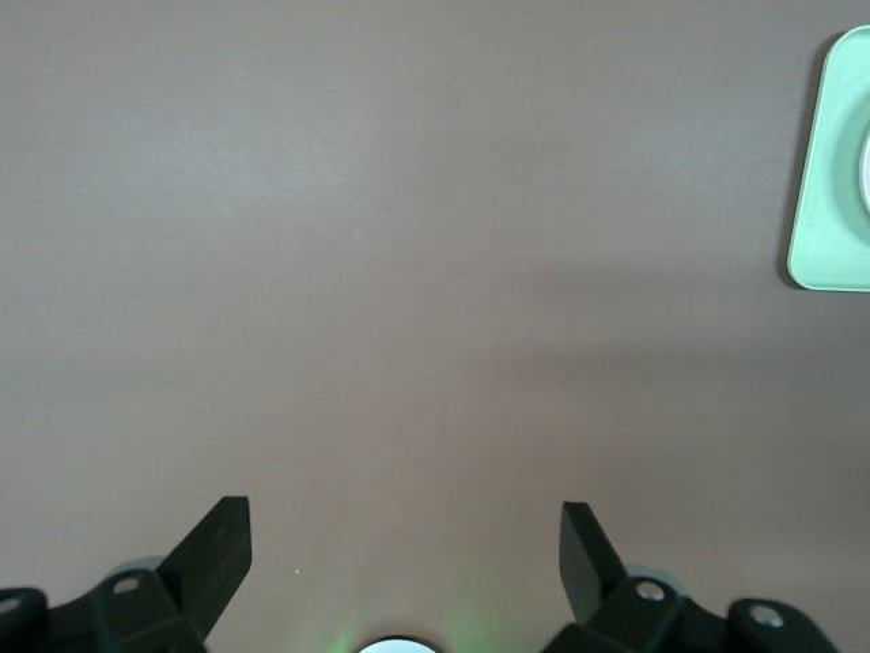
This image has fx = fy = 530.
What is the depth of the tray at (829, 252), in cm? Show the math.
Actual size ≈ 24.5 cm
Edges: (829, 53), (829, 289)
Apparent size = 289 - 53 = 236 px
Depth = focal length × actual size / apparent size = 530 × 24.5 / 236 = 55.0 cm
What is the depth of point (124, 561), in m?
0.662
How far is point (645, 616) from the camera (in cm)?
9.9
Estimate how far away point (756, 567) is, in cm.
65.5
